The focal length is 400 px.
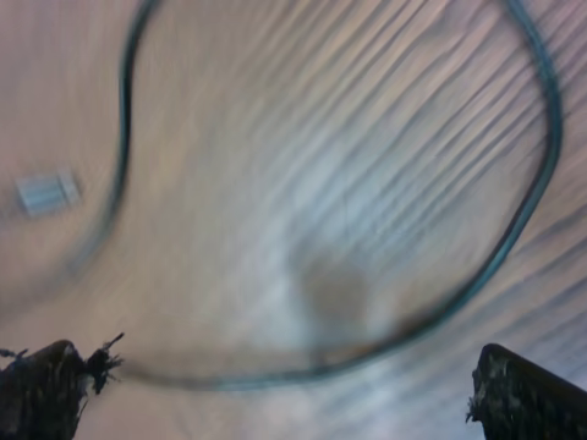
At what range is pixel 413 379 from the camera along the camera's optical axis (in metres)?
0.156

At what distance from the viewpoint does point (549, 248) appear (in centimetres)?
13.8

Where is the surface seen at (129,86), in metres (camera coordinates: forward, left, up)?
(0.201, 0.084, 0.069)

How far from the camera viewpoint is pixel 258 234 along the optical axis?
17.8cm

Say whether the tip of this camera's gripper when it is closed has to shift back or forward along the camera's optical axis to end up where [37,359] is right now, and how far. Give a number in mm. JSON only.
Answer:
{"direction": "back", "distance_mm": 17}

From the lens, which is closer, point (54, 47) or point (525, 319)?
point (525, 319)

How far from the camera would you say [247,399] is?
7.21 inches

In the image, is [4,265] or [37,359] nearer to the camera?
[37,359]

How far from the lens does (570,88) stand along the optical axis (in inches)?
5.25

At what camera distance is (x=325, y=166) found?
16.5cm

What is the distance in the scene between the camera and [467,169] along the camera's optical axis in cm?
14.6

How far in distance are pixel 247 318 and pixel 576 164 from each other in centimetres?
14.0

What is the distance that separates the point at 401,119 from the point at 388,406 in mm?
114

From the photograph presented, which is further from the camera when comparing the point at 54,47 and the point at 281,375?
the point at 54,47

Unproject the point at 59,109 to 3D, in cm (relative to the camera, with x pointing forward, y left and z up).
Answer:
(21.9, 13.2, 6.2)

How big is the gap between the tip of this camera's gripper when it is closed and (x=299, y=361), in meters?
0.083

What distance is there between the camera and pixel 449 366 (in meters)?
0.151

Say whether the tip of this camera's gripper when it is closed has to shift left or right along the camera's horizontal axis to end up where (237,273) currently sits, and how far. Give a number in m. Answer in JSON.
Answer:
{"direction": "left", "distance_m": 0.023}

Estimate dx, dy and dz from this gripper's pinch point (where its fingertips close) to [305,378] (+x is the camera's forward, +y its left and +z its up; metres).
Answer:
(0.078, -0.007, -0.034)

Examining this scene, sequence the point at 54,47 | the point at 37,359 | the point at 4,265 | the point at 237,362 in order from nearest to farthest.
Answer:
the point at 37,359 → the point at 237,362 → the point at 54,47 → the point at 4,265

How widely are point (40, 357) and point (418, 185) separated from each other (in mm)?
130

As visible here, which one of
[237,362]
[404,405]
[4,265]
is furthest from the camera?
[4,265]

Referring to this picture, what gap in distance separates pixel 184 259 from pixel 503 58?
0.158 m

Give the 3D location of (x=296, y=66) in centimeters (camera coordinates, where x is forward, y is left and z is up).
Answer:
(16.8, -0.1, 6.5)

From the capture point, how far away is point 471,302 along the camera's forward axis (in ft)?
0.484

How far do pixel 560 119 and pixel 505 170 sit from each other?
23mm

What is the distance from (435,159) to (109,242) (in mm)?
167
